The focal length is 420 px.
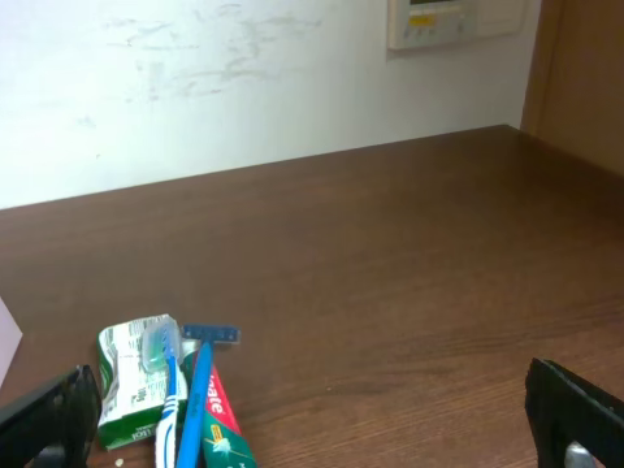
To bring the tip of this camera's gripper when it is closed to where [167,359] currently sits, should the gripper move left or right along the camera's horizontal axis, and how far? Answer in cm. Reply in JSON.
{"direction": "left", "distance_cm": 9.3}

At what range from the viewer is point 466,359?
31.0cm

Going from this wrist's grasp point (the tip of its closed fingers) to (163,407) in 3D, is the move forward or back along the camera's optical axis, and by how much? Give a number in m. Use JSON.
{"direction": "forward", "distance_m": 0.160}

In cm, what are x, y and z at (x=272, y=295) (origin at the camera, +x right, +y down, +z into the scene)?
(-3.6, 5.6, 38.0)

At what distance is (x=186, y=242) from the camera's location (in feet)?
1.512

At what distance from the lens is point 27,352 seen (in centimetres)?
33.3

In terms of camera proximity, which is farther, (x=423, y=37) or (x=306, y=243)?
(x=423, y=37)

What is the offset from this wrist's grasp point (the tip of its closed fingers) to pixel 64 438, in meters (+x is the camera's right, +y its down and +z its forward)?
(-0.046, 0.006, -0.014)

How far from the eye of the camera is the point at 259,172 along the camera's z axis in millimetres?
610

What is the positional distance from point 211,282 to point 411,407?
212 millimetres

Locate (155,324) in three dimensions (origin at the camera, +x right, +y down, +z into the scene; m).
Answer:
(-0.117, 0.067, 0.311)

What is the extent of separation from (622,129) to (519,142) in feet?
0.422

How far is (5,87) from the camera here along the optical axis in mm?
482

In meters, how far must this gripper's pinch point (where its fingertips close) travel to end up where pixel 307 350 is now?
0.236

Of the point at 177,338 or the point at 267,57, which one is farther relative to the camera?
the point at 267,57

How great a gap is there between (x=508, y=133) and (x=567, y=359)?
48.1cm

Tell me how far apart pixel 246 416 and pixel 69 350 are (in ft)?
0.542

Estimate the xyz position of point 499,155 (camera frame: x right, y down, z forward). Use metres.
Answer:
(0.273, -0.114, 0.617)

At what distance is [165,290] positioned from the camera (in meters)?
0.392

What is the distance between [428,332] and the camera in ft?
1.099

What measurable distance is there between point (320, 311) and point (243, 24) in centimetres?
38.1

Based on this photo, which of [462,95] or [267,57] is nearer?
[267,57]

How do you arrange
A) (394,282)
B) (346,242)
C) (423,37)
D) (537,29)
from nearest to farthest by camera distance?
(394,282) < (346,242) < (423,37) < (537,29)

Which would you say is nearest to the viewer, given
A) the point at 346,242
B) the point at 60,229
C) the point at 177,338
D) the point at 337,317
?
the point at 177,338

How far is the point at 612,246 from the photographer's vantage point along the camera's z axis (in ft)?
1.367

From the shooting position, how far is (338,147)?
0.655m

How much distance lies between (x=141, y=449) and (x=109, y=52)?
17.57 inches
